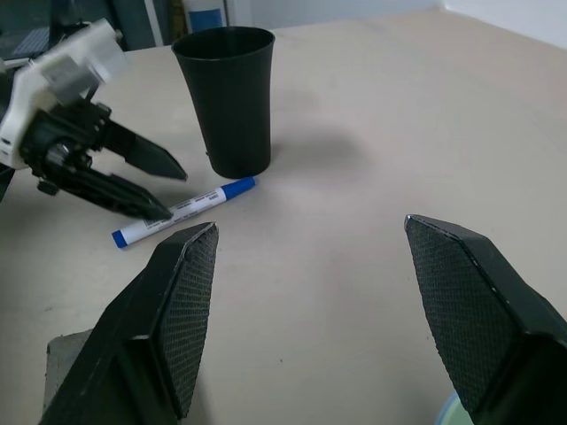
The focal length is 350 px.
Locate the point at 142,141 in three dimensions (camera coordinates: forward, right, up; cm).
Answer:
(29.6, -11.6, 6.0)

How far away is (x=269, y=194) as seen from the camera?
0.31 metres

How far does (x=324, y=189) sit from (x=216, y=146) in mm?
103

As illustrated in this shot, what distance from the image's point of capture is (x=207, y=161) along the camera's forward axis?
355 mm

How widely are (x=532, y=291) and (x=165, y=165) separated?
0.931 feet

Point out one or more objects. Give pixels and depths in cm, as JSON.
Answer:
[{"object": "cup", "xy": [225, 97], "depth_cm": 27.3}, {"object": "marker", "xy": [186, 209], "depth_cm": 28.9}]

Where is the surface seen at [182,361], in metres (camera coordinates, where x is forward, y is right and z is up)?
(0.070, -0.019, -0.030)

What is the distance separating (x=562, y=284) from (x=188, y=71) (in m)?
0.29

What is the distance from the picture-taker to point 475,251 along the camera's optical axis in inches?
2.82

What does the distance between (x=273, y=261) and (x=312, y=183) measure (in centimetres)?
9.7

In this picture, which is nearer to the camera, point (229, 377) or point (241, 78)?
point (229, 377)

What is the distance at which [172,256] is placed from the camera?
0.07 m

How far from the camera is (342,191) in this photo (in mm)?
305

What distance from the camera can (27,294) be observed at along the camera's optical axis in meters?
0.24

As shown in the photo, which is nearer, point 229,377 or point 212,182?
point 229,377

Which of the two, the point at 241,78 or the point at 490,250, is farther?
the point at 241,78

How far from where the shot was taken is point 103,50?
0.724 ft

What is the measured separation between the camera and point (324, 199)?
30.0cm
